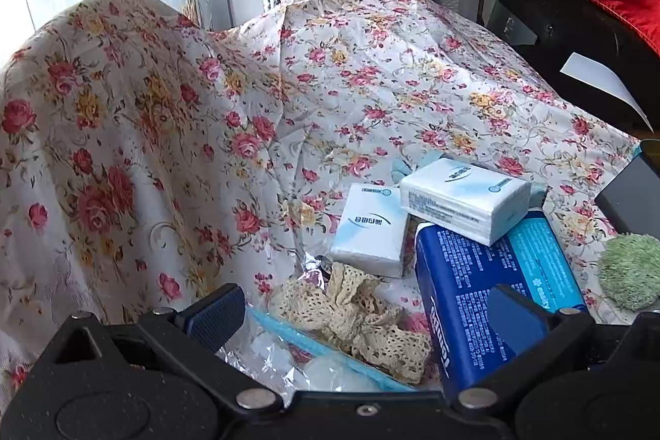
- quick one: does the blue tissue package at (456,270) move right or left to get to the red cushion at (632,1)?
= right
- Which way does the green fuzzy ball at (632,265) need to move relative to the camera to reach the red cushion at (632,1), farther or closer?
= farther
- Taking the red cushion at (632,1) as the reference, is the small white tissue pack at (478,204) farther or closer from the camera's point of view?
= closer
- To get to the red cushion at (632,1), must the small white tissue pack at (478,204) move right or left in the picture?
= right
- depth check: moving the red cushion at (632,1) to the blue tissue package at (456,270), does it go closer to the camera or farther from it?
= closer
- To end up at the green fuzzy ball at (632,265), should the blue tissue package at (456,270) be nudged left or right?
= right
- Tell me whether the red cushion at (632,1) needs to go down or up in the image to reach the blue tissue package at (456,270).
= down
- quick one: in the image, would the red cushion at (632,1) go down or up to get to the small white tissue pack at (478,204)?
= down
